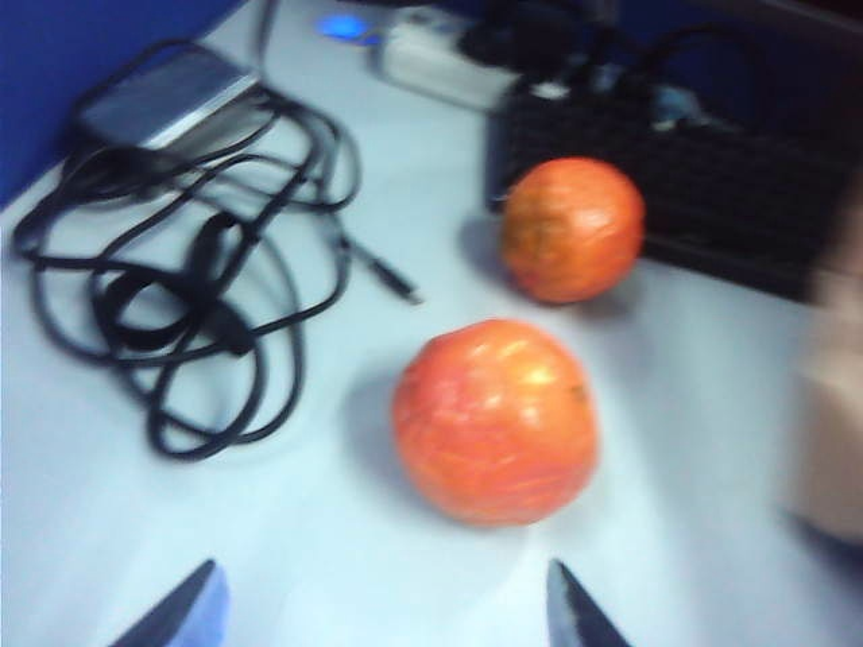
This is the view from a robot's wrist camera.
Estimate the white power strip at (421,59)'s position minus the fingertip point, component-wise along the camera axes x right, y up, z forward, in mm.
(-7, 238, 368)
